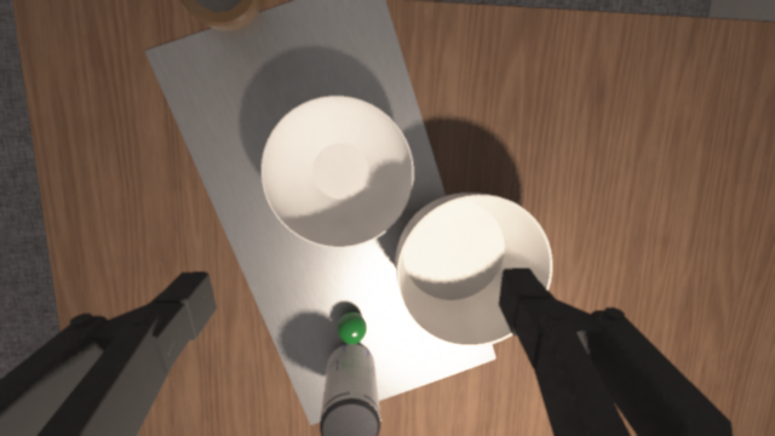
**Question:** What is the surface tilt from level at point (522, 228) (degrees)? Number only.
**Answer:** 81

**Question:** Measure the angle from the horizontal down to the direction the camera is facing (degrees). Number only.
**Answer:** 78

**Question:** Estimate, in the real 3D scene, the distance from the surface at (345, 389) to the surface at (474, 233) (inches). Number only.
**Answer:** 9.7

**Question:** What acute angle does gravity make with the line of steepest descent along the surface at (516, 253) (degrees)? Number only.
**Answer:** 17

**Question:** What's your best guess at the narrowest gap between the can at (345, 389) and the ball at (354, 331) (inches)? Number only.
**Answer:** 0.4

